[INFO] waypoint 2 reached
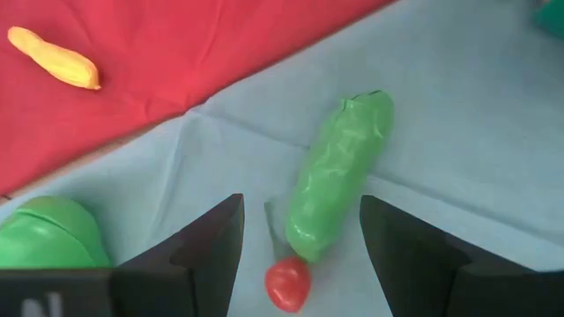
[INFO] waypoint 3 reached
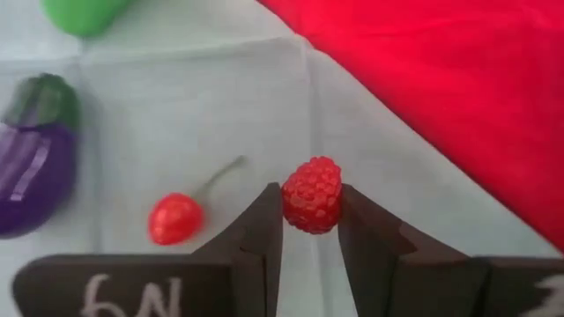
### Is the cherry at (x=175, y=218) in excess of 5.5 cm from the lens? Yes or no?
yes

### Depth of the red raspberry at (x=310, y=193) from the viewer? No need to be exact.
10 cm

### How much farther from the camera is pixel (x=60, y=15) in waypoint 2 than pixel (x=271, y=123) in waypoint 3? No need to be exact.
3 cm

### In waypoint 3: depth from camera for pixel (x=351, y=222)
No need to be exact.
9 cm

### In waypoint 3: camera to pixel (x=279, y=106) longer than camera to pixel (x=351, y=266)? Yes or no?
yes

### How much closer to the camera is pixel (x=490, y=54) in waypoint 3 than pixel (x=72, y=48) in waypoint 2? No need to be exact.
3 cm

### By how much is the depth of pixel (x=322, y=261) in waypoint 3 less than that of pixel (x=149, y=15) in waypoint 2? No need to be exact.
3 cm

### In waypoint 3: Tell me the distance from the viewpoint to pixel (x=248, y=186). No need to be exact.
14 cm

